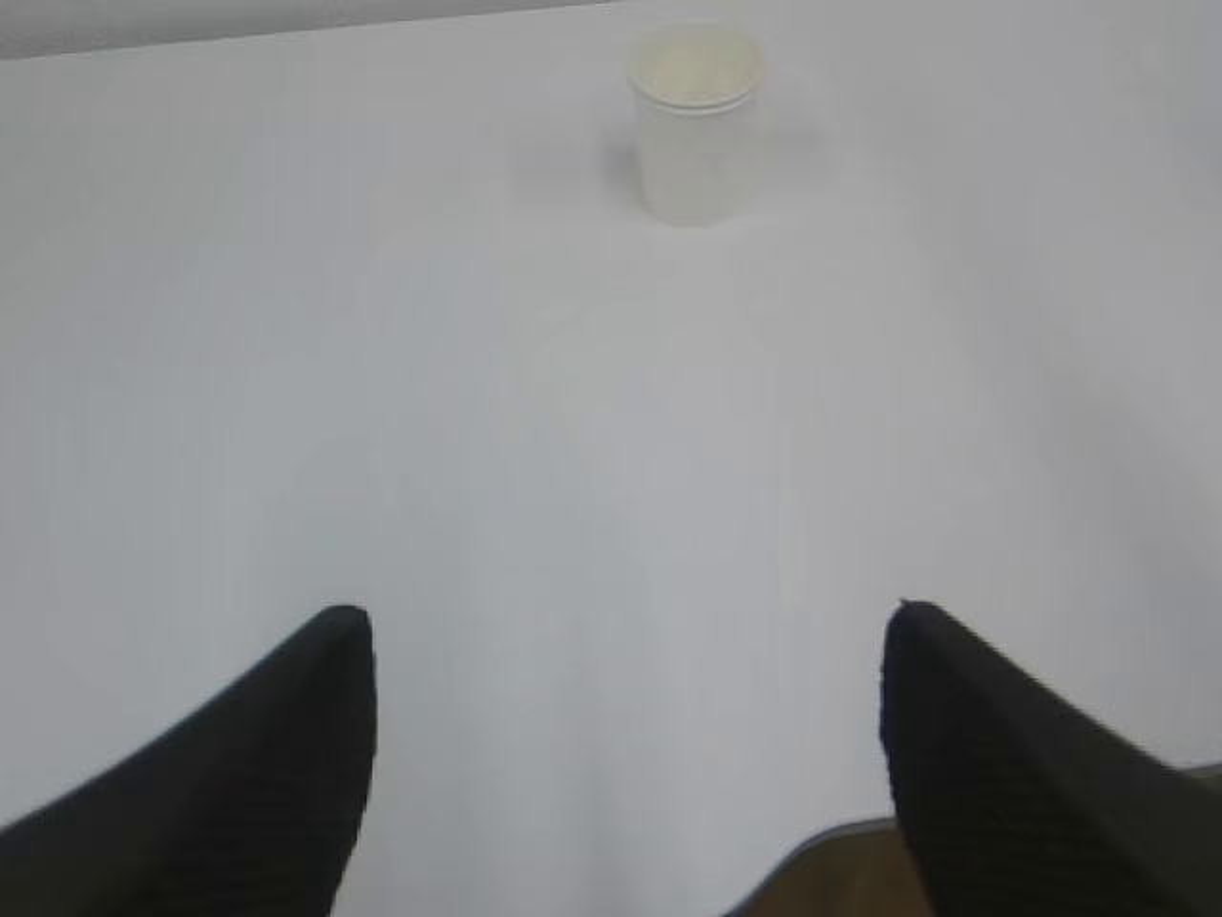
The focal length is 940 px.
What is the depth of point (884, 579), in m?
0.385
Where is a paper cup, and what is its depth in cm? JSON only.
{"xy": [697, 71], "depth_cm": 48.9}
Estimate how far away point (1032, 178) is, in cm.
53.8
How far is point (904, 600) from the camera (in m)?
0.378
